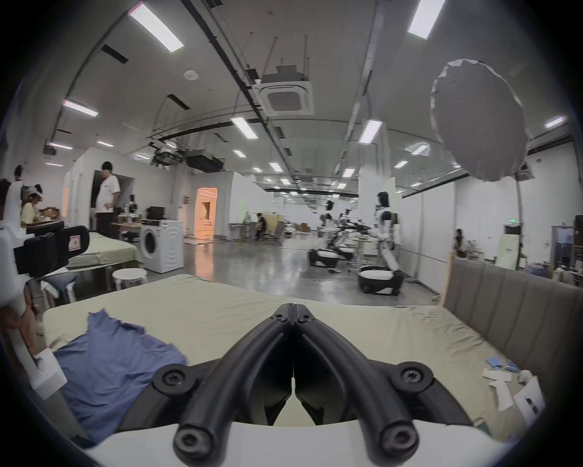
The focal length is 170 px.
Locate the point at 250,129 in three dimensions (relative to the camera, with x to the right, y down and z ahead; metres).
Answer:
(-1.133, -2.855, 4.088)

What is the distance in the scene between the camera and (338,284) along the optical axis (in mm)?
2823

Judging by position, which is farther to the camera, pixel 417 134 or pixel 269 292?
pixel 417 134

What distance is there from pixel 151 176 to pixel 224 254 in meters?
5.24

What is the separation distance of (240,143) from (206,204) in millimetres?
3577

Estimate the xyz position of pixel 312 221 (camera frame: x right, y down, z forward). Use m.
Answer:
(0.974, -0.590, 8.069)

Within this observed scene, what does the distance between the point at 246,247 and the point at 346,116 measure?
20.715 ft

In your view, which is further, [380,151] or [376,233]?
[380,151]

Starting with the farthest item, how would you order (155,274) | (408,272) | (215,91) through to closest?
(215,91) → (408,272) → (155,274)

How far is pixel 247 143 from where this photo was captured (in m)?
7.86

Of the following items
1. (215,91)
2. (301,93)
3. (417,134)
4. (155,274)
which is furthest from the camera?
(417,134)

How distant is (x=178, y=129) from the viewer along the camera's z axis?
588.6 centimetres

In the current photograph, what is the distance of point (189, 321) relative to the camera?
60.9 centimetres

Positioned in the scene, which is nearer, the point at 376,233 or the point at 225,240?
the point at 376,233

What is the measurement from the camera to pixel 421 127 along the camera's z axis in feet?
15.55

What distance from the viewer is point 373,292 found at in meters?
2.32

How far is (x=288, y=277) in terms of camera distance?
310.3 centimetres

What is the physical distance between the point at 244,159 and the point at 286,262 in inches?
272.08

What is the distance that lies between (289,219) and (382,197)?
236.02 inches

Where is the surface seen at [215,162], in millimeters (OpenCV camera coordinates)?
(-3289, -3062, 6619)

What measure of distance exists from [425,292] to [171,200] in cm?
932.2

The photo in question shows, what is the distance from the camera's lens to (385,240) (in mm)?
2265

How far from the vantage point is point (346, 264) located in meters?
4.54
